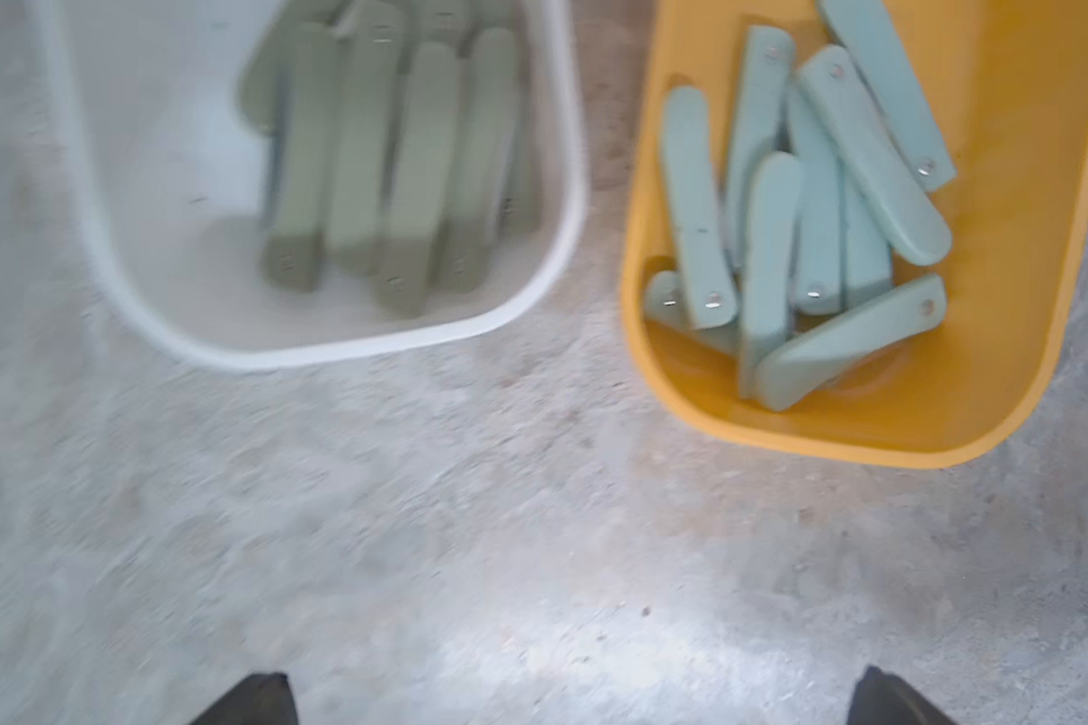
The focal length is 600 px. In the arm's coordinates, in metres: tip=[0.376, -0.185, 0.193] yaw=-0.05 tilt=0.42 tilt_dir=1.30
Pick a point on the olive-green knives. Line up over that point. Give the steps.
Olive-green knives: pixel (366, 145)
Where the gripper would land: (540, 447)
Error right in the image ≈ -0.068 m
Error up in the image ≈ 0.119 m
Image right, in the arm's axes = (cos(yaw), sin(yaw)) = (cos(-0.05), sin(-0.05)) = (0.999, -0.050)
Image up, in the arm's axes = (-sin(yaw), cos(yaw)) = (0.050, 0.999)
Move = error right × image right + error up × image up = -0.068 × (0.999, -0.050) + 0.119 × (0.050, 0.999) = (-0.062, 0.122) m
New position = tip + move = (0.376, -0.185) + (-0.062, 0.122) = (0.314, -0.063) m
Length of the move = √((-0.062)² + 0.122²) = 0.137 m
Lined up before moving (within 0.02 m)? 0.137 ≥ 0.02, so no
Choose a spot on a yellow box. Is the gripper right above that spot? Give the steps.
Yellow box: pixel (996, 68)
Where the gripper would land: (540, 447)
Error right in the image ≈ 0.192 m
Error up in the image ≈ 0.151 m
Image right, in the arm's axes = (cos(yaw), sin(yaw)) = (cos(-0.05), sin(-0.05)) = (0.999, -0.050)
Image up, in the arm's axes = (-sin(yaw), cos(yaw)) = (0.050, 0.999)
Move = error right × image right + error up × image up = 0.192 × (0.999, -0.050) + 0.151 × (0.050, 0.999) = (0.199, 0.141) m
New position = tip + move = (0.376, -0.185) + (0.199, 0.141) = (0.575, -0.044) m
Length of the move = √(0.199² + 0.141²) = 0.244 m
Lined up (within 0.02 m)? 0.244 ≥ 0.02, so no
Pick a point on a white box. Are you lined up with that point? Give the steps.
White box: pixel (154, 22)
Where the gripper would land: (540, 447)
Error right in the image ≈ -0.149 m
Error up in the image ≈ 0.165 m
Image right, in the arm's axes = (cos(yaw), sin(yaw)) = (cos(-0.05), sin(-0.05)) = (0.999, -0.050)
Image up, in the arm's axes = (-sin(yaw), cos(yaw)) = (0.050, 0.999)
Move = error right × image right + error up × image up = -0.149 × (0.999, -0.050) + 0.165 × (0.050, 0.999) = (-0.141, 0.172) m
New position = tip + move = (0.376, -0.185) + (-0.141, 0.172) = (0.235, -0.013) m
Length of the move = √((-0.141)² + 0.172²) = 0.222 m
Lined up (within 0.02 m)? 0.222 ≥ 0.02, so no
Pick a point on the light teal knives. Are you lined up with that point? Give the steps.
Light teal knives: pixel (809, 190)
Where the gripper would land: (540, 447)
Error right in the image ≈ 0.112 m
Error up in the image ≈ 0.104 m
Image right, in the arm's axes = (cos(yaw), sin(yaw)) = (cos(-0.05), sin(-0.05)) = (0.999, -0.050)
Image up, in the arm's axes = (-sin(yaw), cos(yaw)) = (0.050, 0.999)
Move = error right × image right + error up × image up = 0.112 × (0.999, -0.050) + 0.104 × (0.050, 0.999) = (0.117, 0.098) m
New position = tip + move = (0.376, -0.185) + (0.117, 0.098) = (0.493, -0.087) m
Length of the move = √(0.117² + 0.098²) = 0.153 m
Lined up (within 0.02 m)? 0.153 ≥ 0.02, so no
